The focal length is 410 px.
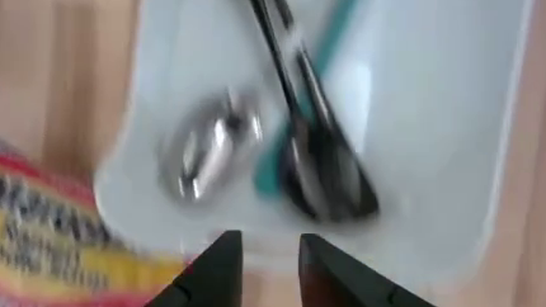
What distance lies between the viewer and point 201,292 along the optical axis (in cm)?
6.8

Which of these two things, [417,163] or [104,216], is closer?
[104,216]

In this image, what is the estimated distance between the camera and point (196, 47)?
0.719ft

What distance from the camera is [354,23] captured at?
0.224m

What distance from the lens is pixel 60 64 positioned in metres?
0.219

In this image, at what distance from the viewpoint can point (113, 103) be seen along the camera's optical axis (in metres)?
0.221

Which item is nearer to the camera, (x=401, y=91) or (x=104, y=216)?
(x=104, y=216)

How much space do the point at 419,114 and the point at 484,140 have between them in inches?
1.47

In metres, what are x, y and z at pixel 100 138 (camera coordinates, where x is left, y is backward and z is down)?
(0.095, -0.220, -0.008)

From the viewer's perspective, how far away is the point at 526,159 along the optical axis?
233mm

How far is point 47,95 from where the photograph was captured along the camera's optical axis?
0.218 metres

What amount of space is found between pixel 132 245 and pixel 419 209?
15.3cm

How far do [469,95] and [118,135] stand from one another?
0.190m

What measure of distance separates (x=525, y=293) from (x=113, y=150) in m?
0.240

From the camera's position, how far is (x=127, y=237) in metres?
0.193

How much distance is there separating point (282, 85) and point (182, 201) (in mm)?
82

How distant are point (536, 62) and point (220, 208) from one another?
0.603 feet

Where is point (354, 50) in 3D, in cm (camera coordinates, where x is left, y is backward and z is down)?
(-4.2, -22.4, -5.4)

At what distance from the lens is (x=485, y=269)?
23.3 cm

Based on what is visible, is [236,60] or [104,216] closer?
[104,216]

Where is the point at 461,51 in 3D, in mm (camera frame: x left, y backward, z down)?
(-99, -231, -54)
